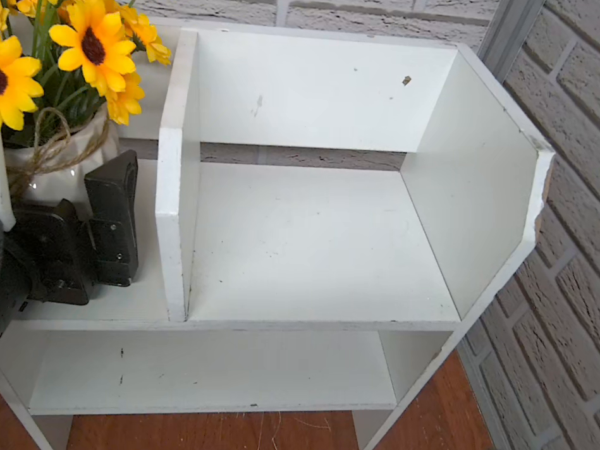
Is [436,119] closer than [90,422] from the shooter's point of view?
Yes

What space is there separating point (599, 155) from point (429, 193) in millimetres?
219

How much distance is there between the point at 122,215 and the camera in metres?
0.23

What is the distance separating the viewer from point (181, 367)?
1.216ft

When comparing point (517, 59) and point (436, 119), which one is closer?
point (436, 119)

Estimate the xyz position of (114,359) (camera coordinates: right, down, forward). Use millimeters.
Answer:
(-165, 112, 363)

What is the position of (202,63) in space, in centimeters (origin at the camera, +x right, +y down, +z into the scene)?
(-6.9, -10.4, 29.4)

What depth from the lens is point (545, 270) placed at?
1.659 feet

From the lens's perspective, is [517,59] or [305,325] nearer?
[305,325]

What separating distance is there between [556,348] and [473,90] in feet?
1.09

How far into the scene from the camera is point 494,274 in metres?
0.26

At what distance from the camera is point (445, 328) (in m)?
0.30

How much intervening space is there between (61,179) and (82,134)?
2.5cm

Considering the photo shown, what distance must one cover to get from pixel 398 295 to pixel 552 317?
0.29 meters

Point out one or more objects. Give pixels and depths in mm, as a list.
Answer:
- white shelves (306,244): 317 mm
- twine-tied white sunflower pot (62,160): 215 mm

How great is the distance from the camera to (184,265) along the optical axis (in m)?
0.23

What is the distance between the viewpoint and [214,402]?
35.4 cm

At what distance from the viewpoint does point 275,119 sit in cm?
33.0
